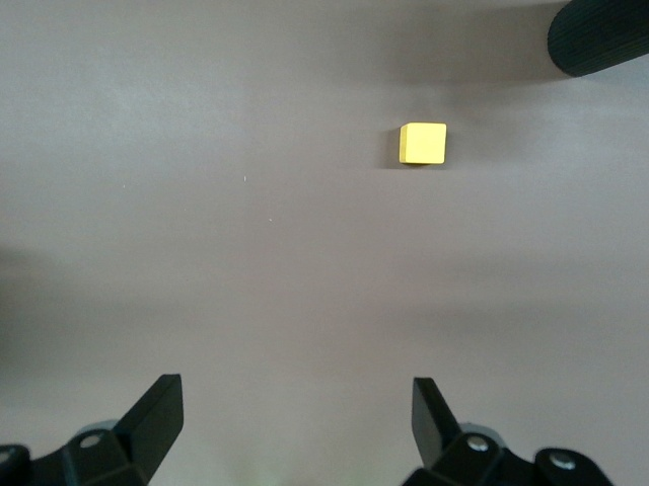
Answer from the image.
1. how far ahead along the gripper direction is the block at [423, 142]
349 millimeters.
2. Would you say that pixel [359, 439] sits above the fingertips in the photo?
Nope.
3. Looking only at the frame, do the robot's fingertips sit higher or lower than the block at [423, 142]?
Lower.
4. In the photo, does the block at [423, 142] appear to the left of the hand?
Nope.
